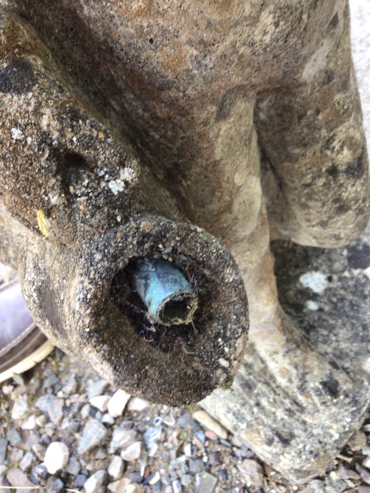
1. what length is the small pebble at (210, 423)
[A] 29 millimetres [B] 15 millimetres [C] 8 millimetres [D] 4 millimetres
A
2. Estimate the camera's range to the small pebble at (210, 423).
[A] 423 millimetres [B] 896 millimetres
A
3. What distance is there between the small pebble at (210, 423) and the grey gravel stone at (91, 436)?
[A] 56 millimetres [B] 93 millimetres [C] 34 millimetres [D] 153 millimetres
B
